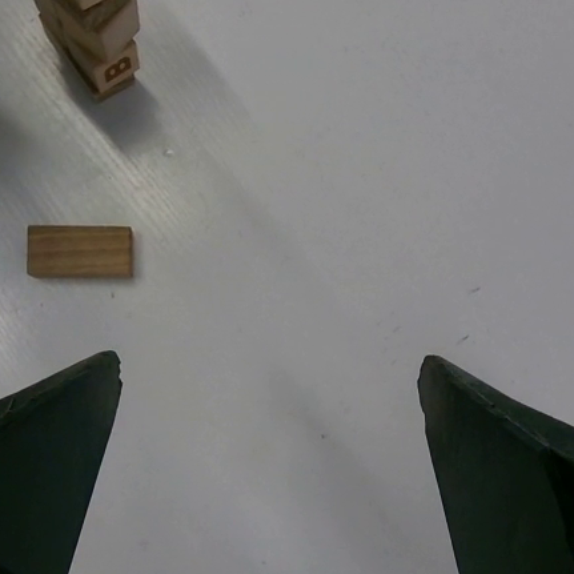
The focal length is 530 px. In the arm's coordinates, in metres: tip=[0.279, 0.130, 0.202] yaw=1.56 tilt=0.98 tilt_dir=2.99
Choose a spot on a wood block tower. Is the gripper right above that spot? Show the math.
Wood block tower: at (91, 20)
Spot straight below the gripper: (219, 356)
Error right in the image ≈ -0.071 m
Error up in the image ≈ 0.165 m
Image right, in the arm's axes = (cos(yaw), sin(yaw)) = (cos(1.56), sin(1.56)) = (0.011, 1.000)
Image up, in the arm's axes = (-sin(yaw), cos(yaw)) = (-1.000, 0.011)
Move = error right × image right + error up × image up = -0.071 × (0.011, 1.000) + 0.165 × (-1.000, 0.011) = (-0.166, -0.069) m
New position = tip + move = (0.279, 0.130) + (-0.166, -0.069) = (0.113, 0.061) m
Length of the move = √((-0.166)² + (-0.069)²) = 0.180 m
Lined up (within 0.02 m)? 0.180 ≥ 0.02, so no
